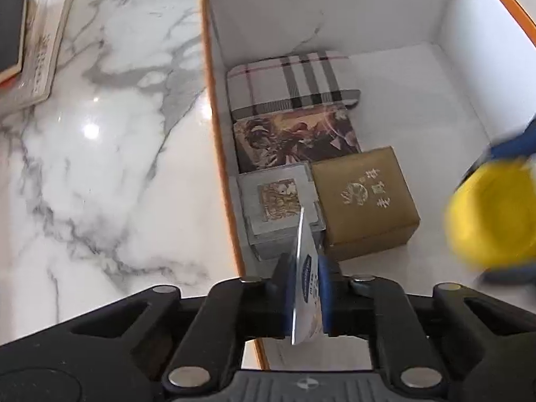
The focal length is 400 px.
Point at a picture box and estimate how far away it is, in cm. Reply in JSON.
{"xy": [297, 137], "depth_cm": 28.1}
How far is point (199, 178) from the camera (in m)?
0.296
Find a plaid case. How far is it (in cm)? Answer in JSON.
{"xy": [289, 79], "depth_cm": 30.9}
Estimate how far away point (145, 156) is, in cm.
30.7
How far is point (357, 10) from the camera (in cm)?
30.2
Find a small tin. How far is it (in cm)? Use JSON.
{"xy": [279, 209], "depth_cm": 23.1}
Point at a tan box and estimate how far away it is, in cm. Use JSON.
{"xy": [366, 200], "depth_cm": 23.6}
